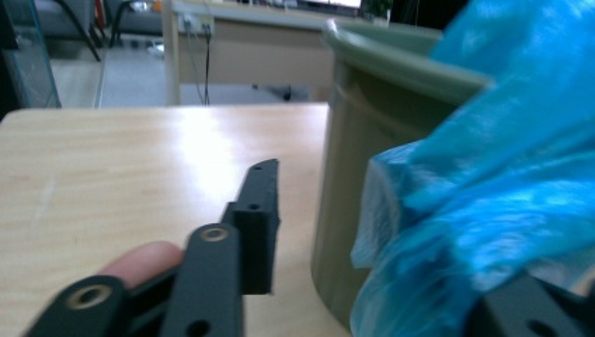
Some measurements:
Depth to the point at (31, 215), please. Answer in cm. 28.0 cm
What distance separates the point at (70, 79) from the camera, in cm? 227.0 cm
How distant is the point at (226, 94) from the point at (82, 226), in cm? 239.2 cm
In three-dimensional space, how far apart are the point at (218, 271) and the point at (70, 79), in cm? 286.3 cm
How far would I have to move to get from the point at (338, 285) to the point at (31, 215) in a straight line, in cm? 28.6 cm
